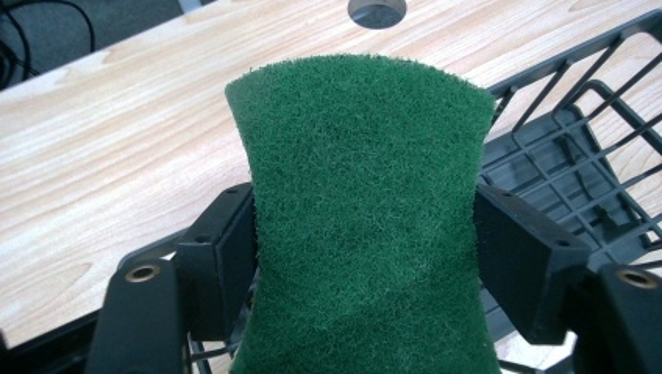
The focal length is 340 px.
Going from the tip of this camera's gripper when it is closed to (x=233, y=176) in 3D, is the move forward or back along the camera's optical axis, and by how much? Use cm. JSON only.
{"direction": "forward", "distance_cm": 12.1}

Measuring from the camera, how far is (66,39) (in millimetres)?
1200

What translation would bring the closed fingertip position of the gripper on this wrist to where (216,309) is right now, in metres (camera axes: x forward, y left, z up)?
(-0.042, 0.034, -0.018)

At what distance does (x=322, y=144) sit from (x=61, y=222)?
9.32 inches

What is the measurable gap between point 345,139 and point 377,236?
2.3 cm

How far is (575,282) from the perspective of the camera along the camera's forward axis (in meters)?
0.068

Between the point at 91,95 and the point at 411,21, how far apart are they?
0.266 meters

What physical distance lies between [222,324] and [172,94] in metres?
0.239

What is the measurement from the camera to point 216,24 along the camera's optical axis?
29.0 centimetres

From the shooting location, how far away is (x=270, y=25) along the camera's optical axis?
286 millimetres

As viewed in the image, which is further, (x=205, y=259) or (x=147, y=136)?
(x=147, y=136)

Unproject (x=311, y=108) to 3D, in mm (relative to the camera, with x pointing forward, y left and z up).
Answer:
(77, 4, 18)

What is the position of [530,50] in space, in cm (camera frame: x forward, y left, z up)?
(26.4, -15.6, 10.8)

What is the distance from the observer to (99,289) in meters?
0.209

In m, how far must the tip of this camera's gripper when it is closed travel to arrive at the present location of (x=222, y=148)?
0.161

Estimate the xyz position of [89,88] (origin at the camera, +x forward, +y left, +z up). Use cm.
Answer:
(26.9, 19.3, 8.0)

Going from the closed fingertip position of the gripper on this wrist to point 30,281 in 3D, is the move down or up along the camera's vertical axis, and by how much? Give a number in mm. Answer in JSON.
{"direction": "down", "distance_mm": 52}

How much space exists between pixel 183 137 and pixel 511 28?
0.272m

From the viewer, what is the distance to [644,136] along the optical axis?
165mm

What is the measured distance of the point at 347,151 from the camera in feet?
0.253

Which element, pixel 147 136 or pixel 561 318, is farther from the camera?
pixel 147 136

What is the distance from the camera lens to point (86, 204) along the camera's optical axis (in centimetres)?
23.1

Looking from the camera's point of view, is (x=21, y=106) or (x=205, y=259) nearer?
(x=205, y=259)

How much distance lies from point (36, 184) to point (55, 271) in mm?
69

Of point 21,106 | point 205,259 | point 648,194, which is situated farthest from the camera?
point 21,106

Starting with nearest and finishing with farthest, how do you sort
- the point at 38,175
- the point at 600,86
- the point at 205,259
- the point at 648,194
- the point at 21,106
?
the point at 205,259, the point at 600,86, the point at 648,194, the point at 38,175, the point at 21,106

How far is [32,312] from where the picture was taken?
0.205 meters
